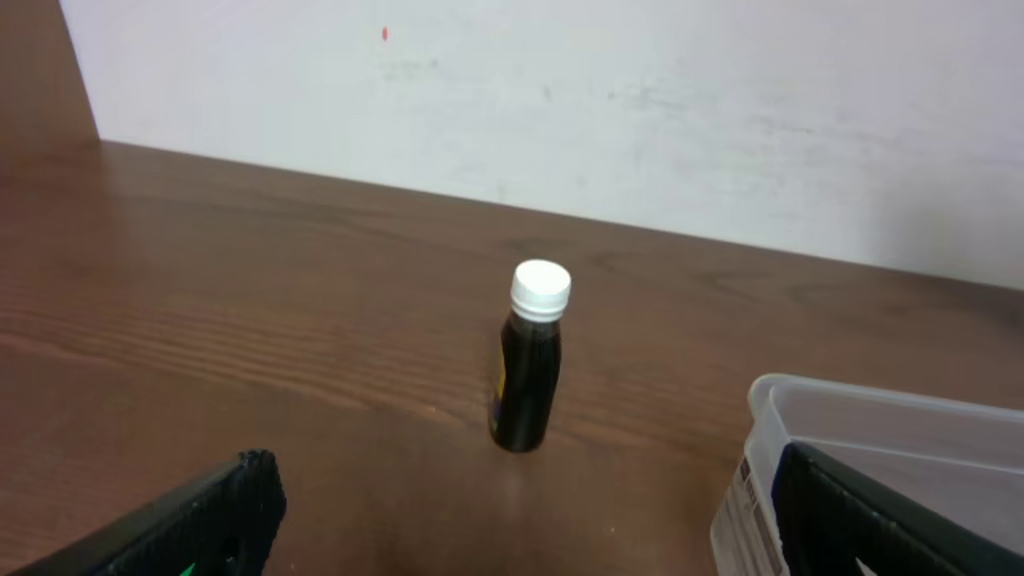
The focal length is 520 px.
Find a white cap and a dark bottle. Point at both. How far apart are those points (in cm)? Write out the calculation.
White cap: pixel (541, 280), depth ≈ 26.3 cm
Dark bottle: pixel (532, 338), depth ≈ 27.0 cm
Gap across the image ≈ 3.0 cm
Depth gap = 27.0 − 26.3 = 0.7 cm
Total distance = √(gap across the image² + depth gap²) = √(3.0² + 0.7²) = 3.1 cm
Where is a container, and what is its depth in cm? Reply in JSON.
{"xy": [936, 447], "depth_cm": 24.7}
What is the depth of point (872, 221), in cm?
58.6
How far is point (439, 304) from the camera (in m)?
0.430
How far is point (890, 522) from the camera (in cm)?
6.6
